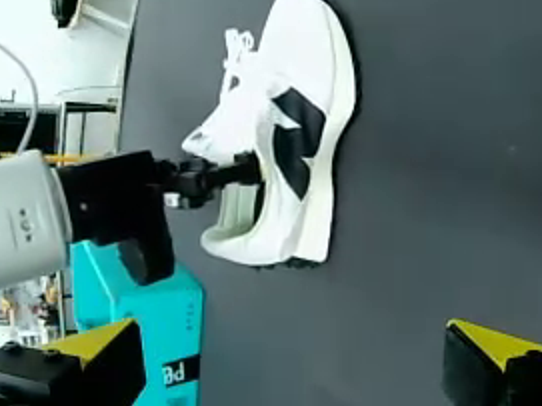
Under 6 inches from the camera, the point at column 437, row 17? no
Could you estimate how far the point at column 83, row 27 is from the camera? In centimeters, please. ~279.2 centimeters
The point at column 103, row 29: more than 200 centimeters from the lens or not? yes
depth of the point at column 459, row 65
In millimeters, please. ~302 millimeters
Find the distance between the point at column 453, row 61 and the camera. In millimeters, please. ~306 millimeters
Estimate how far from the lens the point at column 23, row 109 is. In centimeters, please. ~245.4 centimeters
